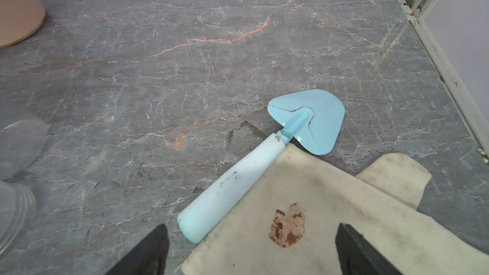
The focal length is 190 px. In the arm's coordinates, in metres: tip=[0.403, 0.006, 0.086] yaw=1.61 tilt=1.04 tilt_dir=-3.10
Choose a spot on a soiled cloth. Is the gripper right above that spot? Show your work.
Soiled cloth: pixel (259, 260)
Where the gripper would land: (253, 246)
Gap right in the image ≈ 0.005 m
Gap up in the image ≈ -0.008 m
Image right, in the arm's axes = (cos(yaw), sin(yaw)) = (cos(1.61), sin(1.61)) = (-0.039, 0.999)
Image up, in the arm's axes = (-sin(yaw), cos(yaw)) = (-0.999, -0.039)
Move = gap right · image right + gap up · image up = 0.005 · (-0.039, 0.999) + (-0.008) · (-0.999, -0.039) = (0.008, 0.005) m
New position = tip + move = (0.403, 0.006) + (0.008, 0.005) = (0.411, 0.011) m
Distance to move = √(0.008² + 0.005²) = 0.009 m
Lined up (within 0.02 m)? 0.009 < 0.02, so yes
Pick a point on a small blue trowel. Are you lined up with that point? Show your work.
Small blue trowel: pixel (309, 113)
Where the gripper would land: (253, 246)
Gap right in the image ≈ 0.054 m
Gap up in the image ≈ 0.106 m
Image right, in the arm's axes = (cos(yaw), sin(yaw)) = (cos(1.61), sin(1.61)) = (-0.039, 0.999)
Image up, in the arm's axes = (-sin(yaw), cos(yaw)) = (-0.999, -0.039)
Move = gap right · image right + gap up · image up = 0.054 · (-0.039, 0.999) + 0.106 · (-0.999, -0.039) = (-0.108, 0.050) m
New position = tip + move = (0.403, 0.006) + (-0.108, 0.050) = (0.295, 0.056) m
Distance to move = √((-0.108)² + 0.050²) = 0.119 m
Lined up (within 0.02 m)? 0.119 ≥ 0.02, so no
